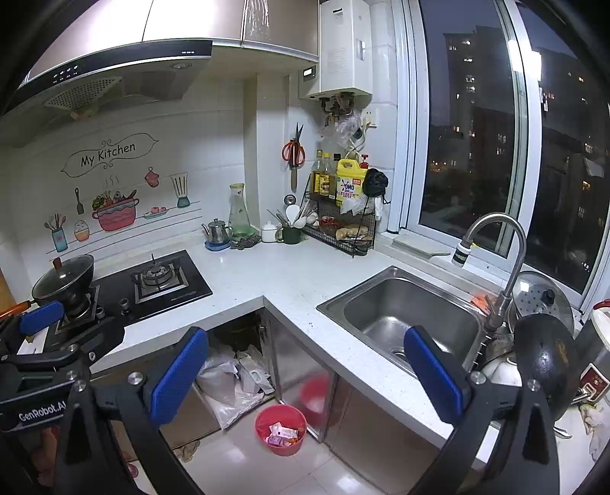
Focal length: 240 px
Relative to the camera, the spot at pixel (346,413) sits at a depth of 561 mm.
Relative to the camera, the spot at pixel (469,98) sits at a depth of 492 mm.
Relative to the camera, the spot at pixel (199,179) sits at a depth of 908 mm.
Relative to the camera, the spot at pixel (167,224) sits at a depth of 894 mm.
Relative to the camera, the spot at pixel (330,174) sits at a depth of 953 mm.
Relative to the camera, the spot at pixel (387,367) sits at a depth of 453 mm.
